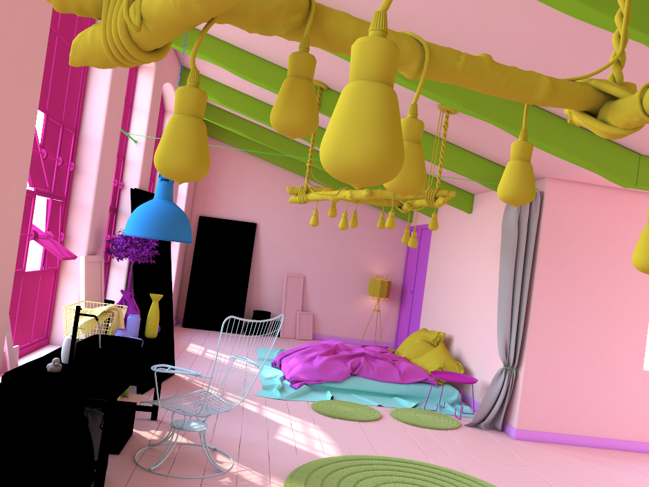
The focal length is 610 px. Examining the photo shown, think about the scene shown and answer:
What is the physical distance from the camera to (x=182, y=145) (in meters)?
1.09

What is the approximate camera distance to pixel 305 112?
1.23 metres

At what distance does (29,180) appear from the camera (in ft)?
13.3

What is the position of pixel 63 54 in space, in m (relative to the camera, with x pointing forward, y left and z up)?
(4.59, 1.95, 1.41)

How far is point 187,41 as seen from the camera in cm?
672

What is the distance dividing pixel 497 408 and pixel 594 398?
3.57ft

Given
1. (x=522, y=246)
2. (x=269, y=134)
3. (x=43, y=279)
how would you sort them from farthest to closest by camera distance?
(x=269, y=134), (x=522, y=246), (x=43, y=279)

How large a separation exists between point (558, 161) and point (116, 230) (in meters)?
4.80

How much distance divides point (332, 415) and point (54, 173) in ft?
12.4

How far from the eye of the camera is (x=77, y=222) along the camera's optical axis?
5146 mm

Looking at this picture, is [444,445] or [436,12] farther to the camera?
[444,445]

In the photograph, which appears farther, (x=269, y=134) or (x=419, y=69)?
(x=269, y=134)

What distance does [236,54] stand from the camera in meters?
6.78

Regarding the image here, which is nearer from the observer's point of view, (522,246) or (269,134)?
(522,246)

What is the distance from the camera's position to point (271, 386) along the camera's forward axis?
24.8 ft

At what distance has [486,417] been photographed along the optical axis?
283 inches

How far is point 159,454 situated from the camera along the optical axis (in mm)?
4889

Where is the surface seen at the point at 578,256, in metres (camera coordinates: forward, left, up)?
(6.86, -2.85, -0.15)

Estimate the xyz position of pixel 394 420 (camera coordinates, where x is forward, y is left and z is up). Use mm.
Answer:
(6892, -794, -1995)

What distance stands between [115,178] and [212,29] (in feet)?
6.25

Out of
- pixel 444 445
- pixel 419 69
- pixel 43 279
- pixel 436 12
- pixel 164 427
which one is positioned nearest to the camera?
pixel 419 69

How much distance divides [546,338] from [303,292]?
6.43 metres

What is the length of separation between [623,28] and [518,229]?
214 inches
